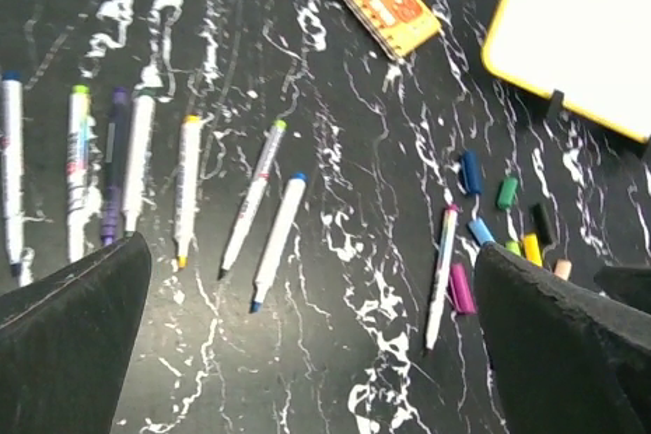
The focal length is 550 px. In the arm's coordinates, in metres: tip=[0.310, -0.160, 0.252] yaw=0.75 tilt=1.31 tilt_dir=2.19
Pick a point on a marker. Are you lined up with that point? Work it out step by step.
Marker: pixel (266, 157)
Going straight down, the gripper lands at: (148, 349)
Offset right in the image ≈ 0.068 m
Offset up in the image ≈ 0.145 m
Image right, in the arm's axes = (cos(yaw), sin(yaw)) = (cos(0.75), sin(0.75)) = (0.732, 0.682)
Image up, in the arm's axes = (-sin(yaw), cos(yaw)) = (-0.682, 0.732)
Move = offset right * image right + offset up * image up = 0.068 * (0.732, 0.682) + 0.145 * (-0.682, 0.732) = (-0.049, 0.153) m
Goal = tip + move = (0.310, -0.160) + (-0.049, 0.153) = (0.261, -0.007) m
Length of the move = sqrt((-0.049)^2 + 0.153^2) = 0.161 m
Lined up (within 0.02 m)? 0.161 >= 0.02, so no
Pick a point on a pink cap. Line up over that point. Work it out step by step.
Pink cap: pixel (459, 290)
Going straight down, the gripper lands at: (148, 349)
Offset right in the image ≈ 0.244 m
Offset up in the image ≈ 0.061 m
Image right, in the arm's axes = (cos(yaw), sin(yaw)) = (cos(0.75), sin(0.75)) = (0.732, 0.682)
Image up, in the arm's axes = (-sin(yaw), cos(yaw)) = (-0.682, 0.732)
Move = offset right * image right + offset up * image up = 0.244 * (0.732, 0.682) + 0.061 * (-0.682, 0.732) = (0.137, 0.211) m
Goal = tip + move = (0.310, -0.160) + (0.137, 0.211) = (0.447, 0.051) m
Length of the move = sqrt(0.137^2 + 0.211^2) = 0.252 m
Lined up already (within 0.02 m)? 0.252 >= 0.02, so no
